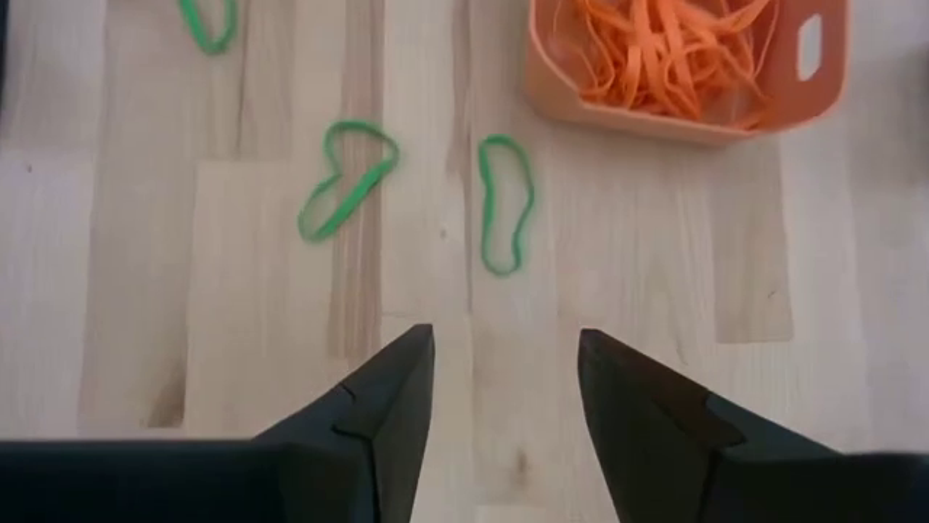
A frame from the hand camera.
The sideways correction needed to align the end effector with the orange basket at (804, 99) is 15.8cm right.
Moving straight along its axis, the tool tip reaches the level of the orange basket at (804, 99) after 15.2cm.
Relative to where the jaws point in the wrist view, the orange basket at (804, 99) is 5.1cm up.
